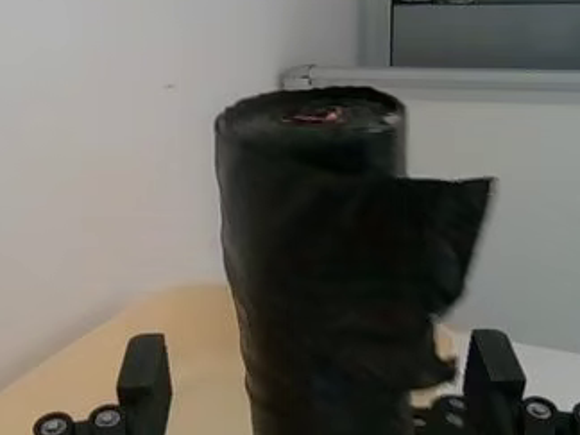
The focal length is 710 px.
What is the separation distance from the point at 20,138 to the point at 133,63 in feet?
0.483

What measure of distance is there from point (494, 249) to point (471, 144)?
131 millimetres

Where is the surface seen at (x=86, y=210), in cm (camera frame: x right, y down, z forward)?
(-16.2, -0.5, 57.3)

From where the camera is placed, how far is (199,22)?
0.709 m

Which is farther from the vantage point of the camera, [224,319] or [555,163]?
[555,163]

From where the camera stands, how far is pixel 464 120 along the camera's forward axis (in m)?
0.825

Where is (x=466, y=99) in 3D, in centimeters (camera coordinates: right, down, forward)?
(20.2, -13.4, 81.7)

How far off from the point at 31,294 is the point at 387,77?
500mm

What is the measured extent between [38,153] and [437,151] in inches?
19.03

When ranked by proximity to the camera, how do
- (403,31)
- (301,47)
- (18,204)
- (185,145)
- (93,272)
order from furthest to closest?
(403,31) → (301,47) → (185,145) → (93,272) → (18,204)

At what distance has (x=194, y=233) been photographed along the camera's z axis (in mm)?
735

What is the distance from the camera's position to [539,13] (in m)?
1.064

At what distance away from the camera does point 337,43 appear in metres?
1.065

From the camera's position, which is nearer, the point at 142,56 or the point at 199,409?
the point at 199,409

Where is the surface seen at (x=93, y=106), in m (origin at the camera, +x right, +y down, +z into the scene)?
(-0.155, -0.087, 0.575)

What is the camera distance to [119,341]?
0.533 metres

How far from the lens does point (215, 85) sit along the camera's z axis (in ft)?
2.465

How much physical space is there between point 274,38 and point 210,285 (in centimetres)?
38.8

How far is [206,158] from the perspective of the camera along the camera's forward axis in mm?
746

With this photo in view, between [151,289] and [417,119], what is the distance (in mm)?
379

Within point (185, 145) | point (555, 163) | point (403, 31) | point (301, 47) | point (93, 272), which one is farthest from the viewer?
point (403, 31)

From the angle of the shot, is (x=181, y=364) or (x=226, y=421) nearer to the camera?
(x=226, y=421)

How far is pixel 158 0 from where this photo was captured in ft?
2.110
